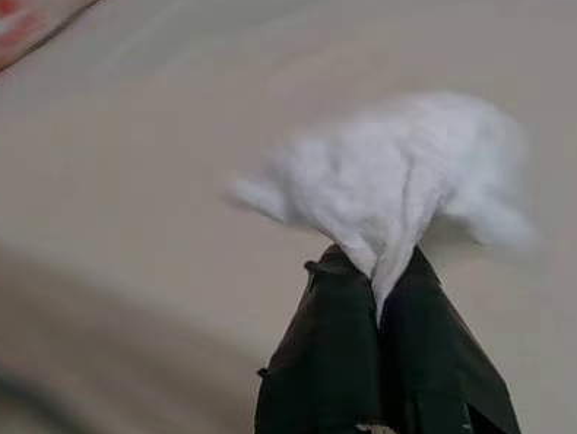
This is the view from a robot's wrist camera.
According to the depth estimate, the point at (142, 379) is 19.4 inches from the camera.
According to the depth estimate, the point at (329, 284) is 3.2 inches from the camera.
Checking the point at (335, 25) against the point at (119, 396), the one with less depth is the point at (119, 396).
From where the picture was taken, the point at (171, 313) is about 17.4 inches away.
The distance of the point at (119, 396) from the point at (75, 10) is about 19.1 inches.
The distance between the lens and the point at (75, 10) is 29.3 inches.
